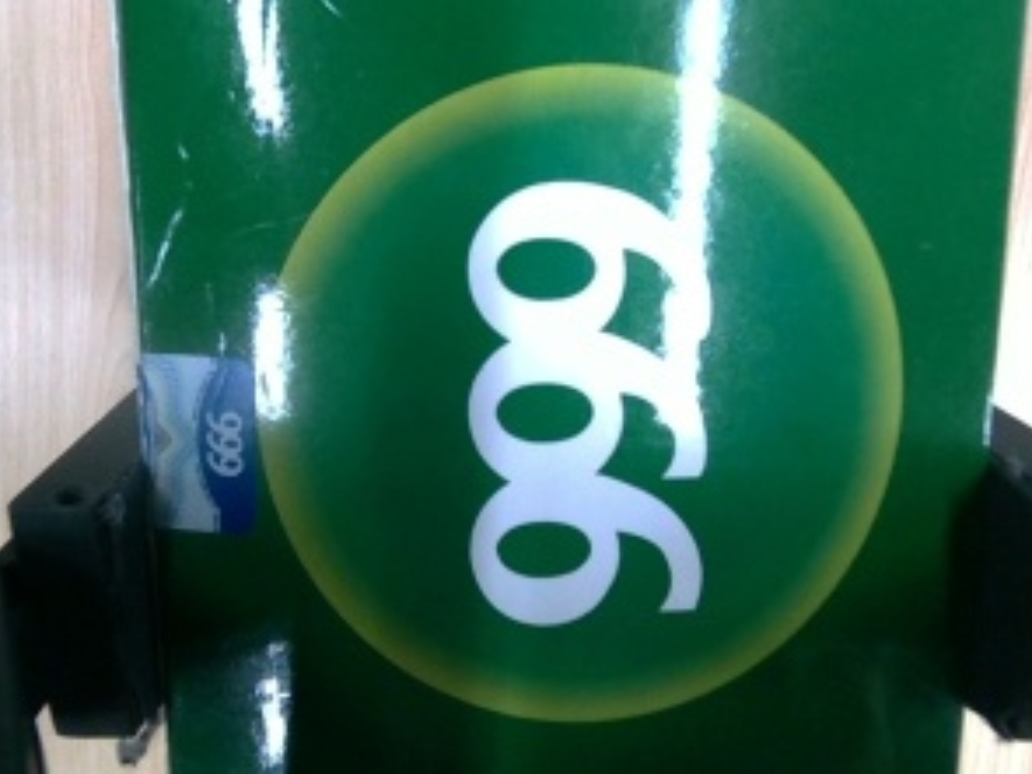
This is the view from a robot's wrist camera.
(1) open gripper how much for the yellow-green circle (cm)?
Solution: The yellow-green circle: about 5.7 centimeters.
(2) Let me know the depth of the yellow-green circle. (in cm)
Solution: It's 6.6 centimeters away.
